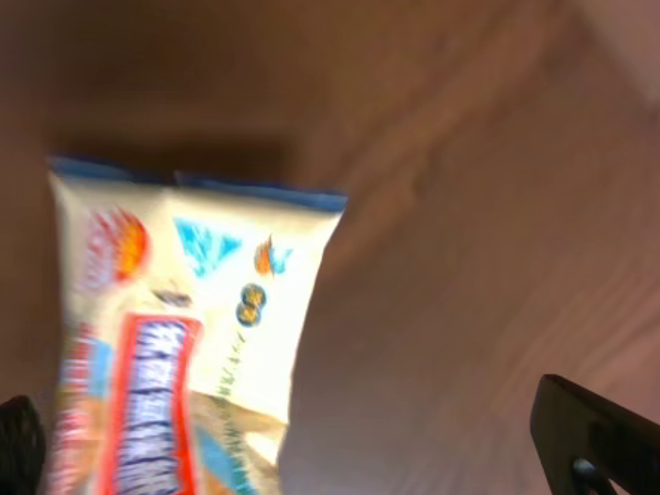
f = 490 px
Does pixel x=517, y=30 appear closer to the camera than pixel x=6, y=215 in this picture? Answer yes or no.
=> no
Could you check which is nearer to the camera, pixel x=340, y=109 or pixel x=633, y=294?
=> pixel x=340, y=109
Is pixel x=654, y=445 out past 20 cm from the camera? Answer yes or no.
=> no
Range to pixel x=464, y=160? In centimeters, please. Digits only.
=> 31.3
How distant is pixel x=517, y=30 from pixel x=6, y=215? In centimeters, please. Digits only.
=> 32.9
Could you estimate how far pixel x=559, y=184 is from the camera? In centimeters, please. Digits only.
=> 33.2
